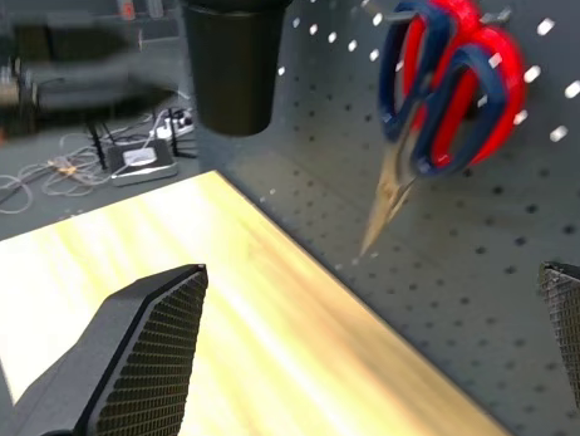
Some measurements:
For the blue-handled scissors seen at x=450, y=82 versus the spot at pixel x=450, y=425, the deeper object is the spot at pixel x=450, y=425.
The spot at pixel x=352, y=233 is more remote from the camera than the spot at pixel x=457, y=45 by 21.1 centimetres.
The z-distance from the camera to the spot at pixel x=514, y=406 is 34.2 centimetres.
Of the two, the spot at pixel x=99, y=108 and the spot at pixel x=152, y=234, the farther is the spot at pixel x=152, y=234.
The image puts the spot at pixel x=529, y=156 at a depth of 25.7 centimetres.
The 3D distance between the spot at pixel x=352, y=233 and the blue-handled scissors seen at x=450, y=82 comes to 22.1 centimetres.
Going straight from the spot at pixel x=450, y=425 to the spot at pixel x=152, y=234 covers 36.6 centimetres.
